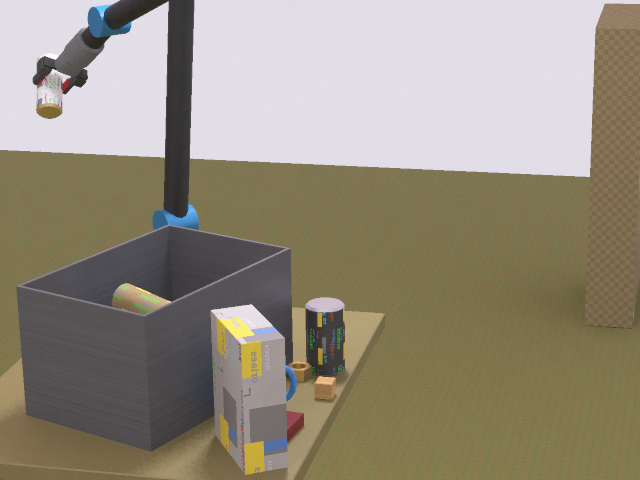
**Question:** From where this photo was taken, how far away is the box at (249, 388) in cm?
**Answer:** 234 cm

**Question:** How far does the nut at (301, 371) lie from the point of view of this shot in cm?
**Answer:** 271 cm

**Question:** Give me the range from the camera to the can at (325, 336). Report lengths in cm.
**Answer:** 271 cm

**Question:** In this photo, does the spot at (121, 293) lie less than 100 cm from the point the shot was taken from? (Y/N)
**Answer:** N

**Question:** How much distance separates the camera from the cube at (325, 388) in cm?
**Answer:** 263 cm

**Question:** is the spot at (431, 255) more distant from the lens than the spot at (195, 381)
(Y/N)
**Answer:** Y

